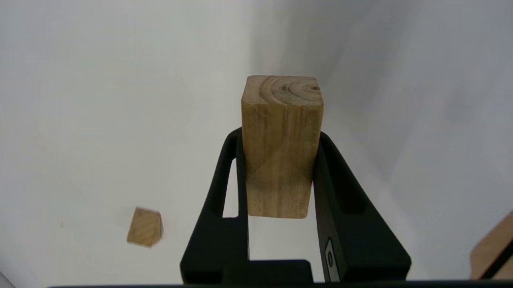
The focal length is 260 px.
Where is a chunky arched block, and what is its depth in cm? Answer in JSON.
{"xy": [281, 148], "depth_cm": 10.1}
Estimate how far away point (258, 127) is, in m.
0.097
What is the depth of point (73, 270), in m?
0.360
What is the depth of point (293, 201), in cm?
11.6
